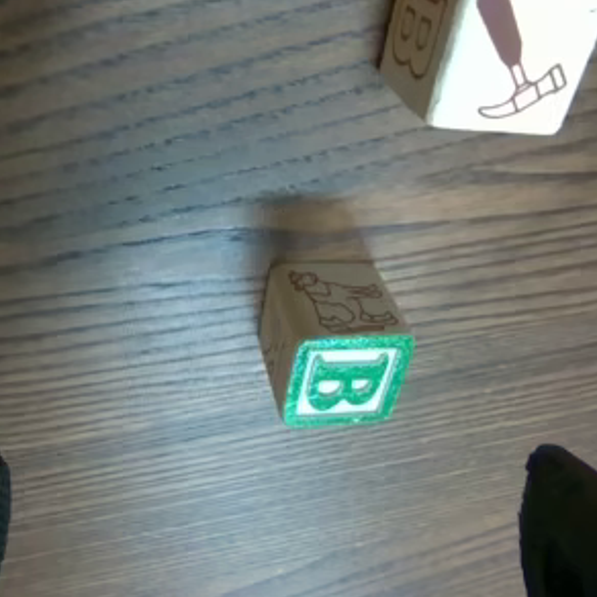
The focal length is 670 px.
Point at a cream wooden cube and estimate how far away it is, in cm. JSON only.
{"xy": [501, 11], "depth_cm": 11.7}
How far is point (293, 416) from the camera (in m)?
0.166
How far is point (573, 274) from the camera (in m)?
0.199
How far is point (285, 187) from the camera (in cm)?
16.4
